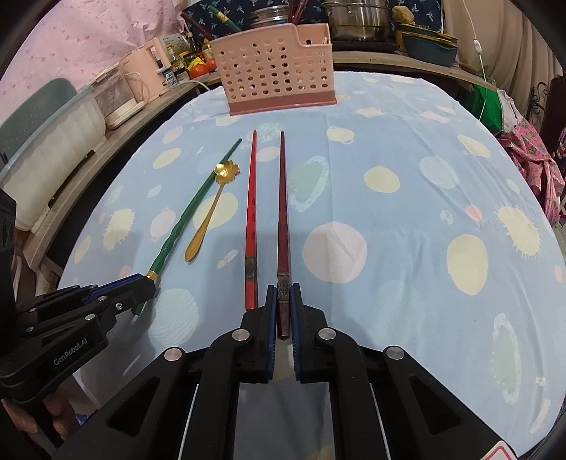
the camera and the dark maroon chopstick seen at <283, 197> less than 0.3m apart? yes
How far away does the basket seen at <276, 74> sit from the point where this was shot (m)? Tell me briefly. 0.270m from the camera.
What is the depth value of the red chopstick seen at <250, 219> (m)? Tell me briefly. I'd say 0.178m.
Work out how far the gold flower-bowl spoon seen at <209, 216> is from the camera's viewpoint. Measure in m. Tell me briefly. That's 0.195m.
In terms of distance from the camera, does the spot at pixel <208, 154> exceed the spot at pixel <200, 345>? yes
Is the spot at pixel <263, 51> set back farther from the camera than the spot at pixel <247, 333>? yes
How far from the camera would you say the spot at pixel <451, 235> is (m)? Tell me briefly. It's roughly 0.136m from the lens.
